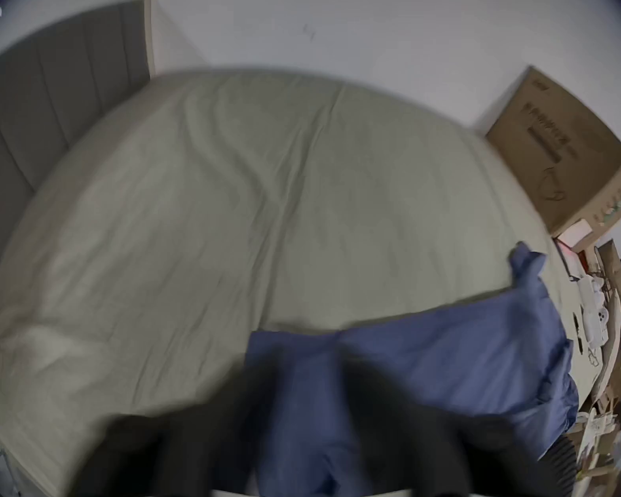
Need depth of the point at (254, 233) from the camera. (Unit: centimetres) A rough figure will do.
27 cm

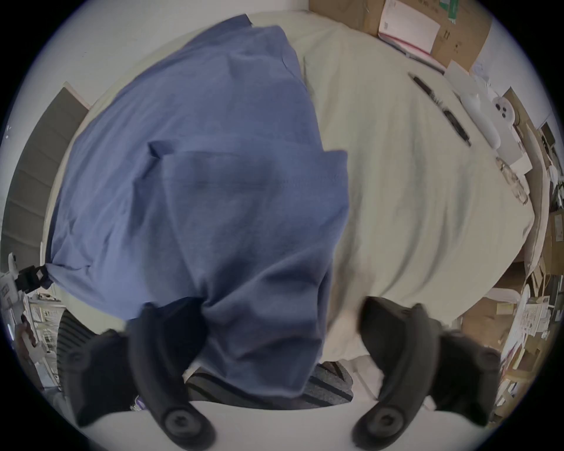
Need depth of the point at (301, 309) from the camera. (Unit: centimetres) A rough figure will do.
8 cm

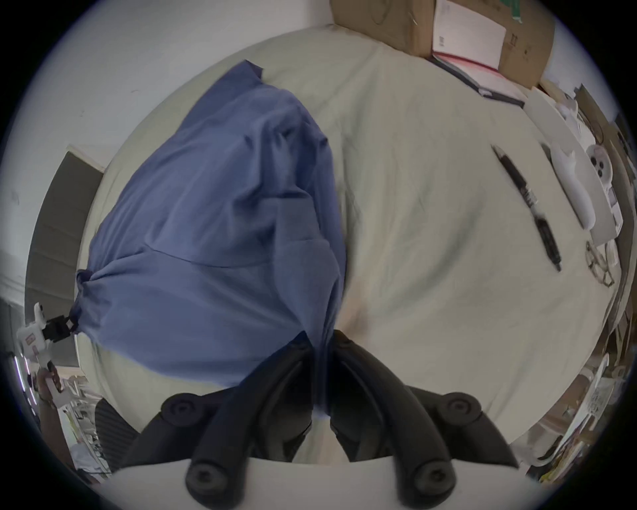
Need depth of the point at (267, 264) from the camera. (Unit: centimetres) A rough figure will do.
14 cm

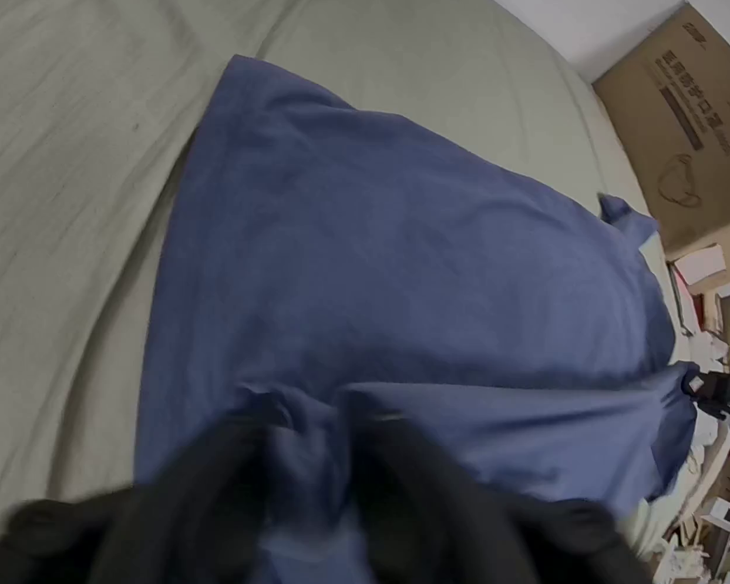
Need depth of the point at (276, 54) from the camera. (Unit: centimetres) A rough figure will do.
19 cm

